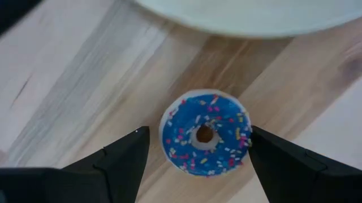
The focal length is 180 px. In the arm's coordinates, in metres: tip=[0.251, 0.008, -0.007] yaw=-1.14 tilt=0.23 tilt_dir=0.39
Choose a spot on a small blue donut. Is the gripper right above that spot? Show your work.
Small blue donut: pixel (205, 140)
Going straight down, the gripper lands at: (199, 135)
Gap right in the image ≈ 0.002 m
Gap up in the image ≈ 0.001 m
Image right, in the arm's axes = (cos(yaw), sin(yaw)) = (cos(-1.14), sin(-1.14)) = (0.418, -0.909)
Image up, in the arm's axes = (-sin(yaw), cos(yaw)) = (0.909, 0.418)
Move = gap right × image right + gap up × image up = 0.002 × (0.418, -0.909) + 0.001 × (0.909, 0.418) = (0.002, -0.001) m
Target = tip + move = (0.251, 0.008) + (0.002, -0.001) = (0.253, 0.007) m
Distance to move = √(0.002² + (-0.001)²) = 0.002 m
Lined up (within 0.02 m)? 0.002 < 0.02, so yes
